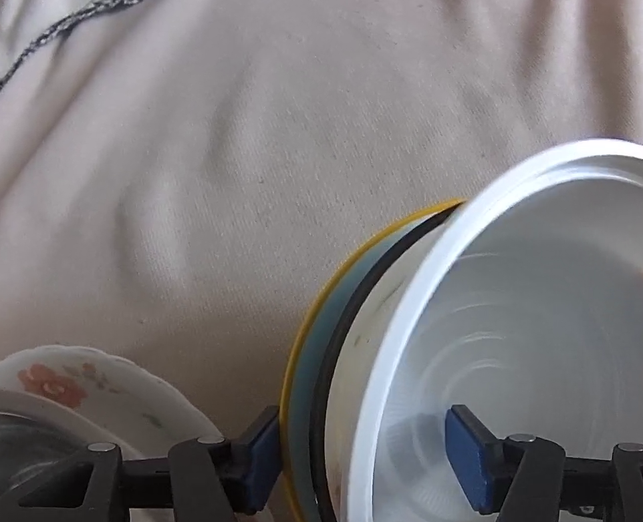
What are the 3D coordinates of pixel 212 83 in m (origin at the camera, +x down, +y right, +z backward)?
(-0.098, -0.061, -0.259)

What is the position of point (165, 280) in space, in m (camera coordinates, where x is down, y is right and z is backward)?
(0.008, -0.073, -0.227)

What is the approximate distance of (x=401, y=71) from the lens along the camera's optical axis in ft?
0.83

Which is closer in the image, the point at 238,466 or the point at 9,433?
the point at 238,466

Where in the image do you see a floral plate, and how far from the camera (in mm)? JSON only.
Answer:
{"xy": [89, 396], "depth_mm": 200}

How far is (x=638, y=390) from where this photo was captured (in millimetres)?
133

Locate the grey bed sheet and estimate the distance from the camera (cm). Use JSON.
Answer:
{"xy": [297, 121], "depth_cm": 24.7}

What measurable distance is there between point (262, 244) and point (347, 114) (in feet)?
0.26

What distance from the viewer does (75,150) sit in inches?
9.82

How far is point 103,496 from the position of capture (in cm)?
7.1

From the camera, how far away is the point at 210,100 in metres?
0.26

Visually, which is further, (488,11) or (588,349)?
(488,11)

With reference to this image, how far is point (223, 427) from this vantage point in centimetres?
20.5

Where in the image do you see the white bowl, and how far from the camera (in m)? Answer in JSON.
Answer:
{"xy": [565, 348], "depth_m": 0.147}

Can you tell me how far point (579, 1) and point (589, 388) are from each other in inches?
10.22

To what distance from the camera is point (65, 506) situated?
2.88 inches

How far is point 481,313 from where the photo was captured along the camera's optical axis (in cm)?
15.3

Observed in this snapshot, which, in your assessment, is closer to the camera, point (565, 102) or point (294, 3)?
point (565, 102)

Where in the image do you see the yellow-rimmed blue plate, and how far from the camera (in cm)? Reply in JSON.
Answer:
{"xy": [307, 362], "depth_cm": 12.9}

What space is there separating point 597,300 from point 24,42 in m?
0.36

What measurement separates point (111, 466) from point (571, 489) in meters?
0.09
